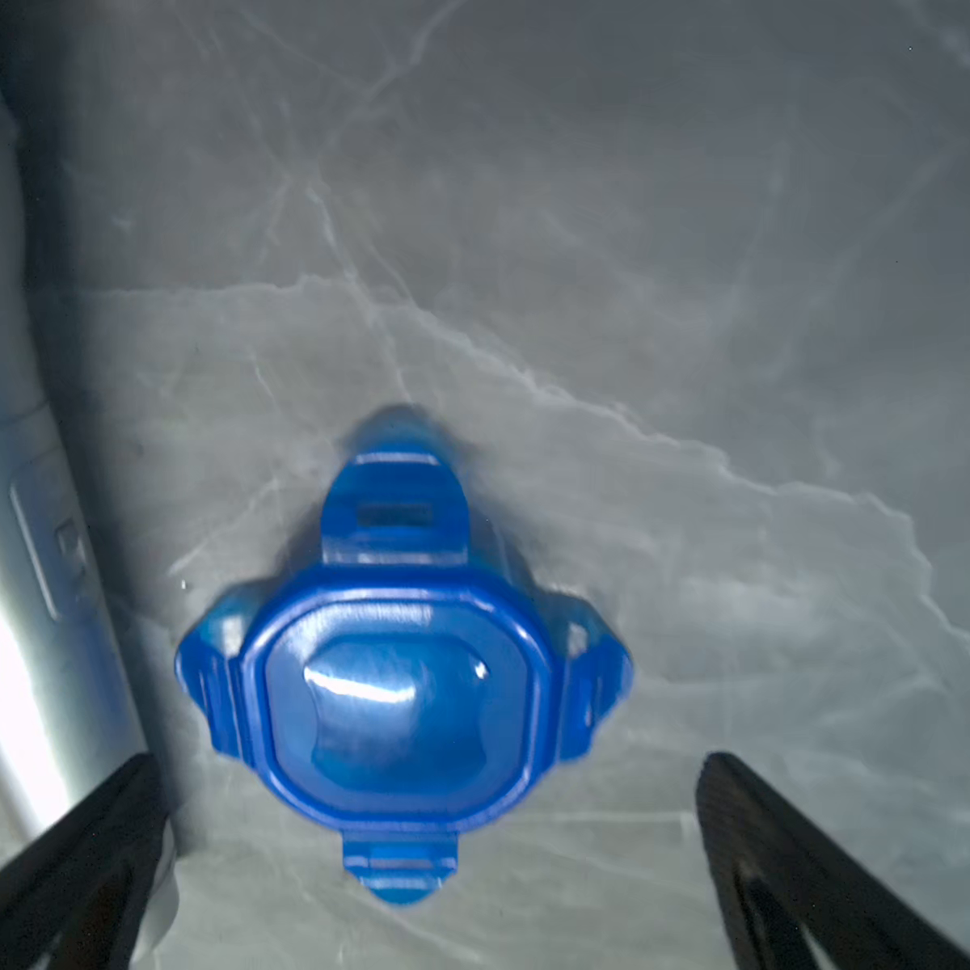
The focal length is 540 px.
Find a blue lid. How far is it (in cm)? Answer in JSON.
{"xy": [390, 685], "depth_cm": 14.1}
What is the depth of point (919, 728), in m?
0.159
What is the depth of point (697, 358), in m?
0.122
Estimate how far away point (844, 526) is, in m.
0.136
